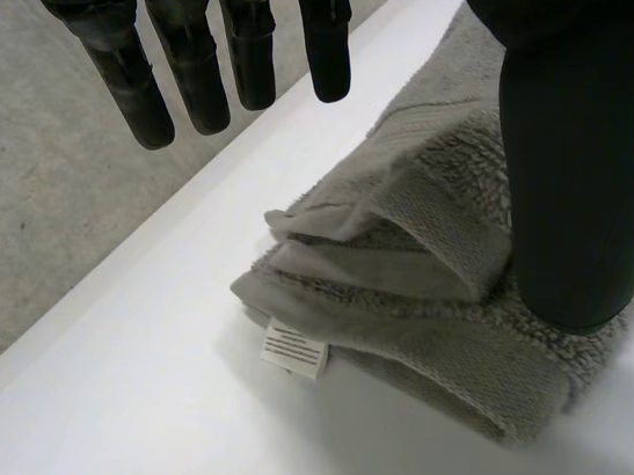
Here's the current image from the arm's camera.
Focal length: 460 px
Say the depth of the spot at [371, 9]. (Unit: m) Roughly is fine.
0.84 m

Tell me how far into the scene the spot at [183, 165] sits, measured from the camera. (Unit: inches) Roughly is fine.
27 in

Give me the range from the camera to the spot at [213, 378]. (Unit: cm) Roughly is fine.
30 cm

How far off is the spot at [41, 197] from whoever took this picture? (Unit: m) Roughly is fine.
0.60 m

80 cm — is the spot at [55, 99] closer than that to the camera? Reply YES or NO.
YES

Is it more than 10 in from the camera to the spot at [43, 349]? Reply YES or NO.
YES

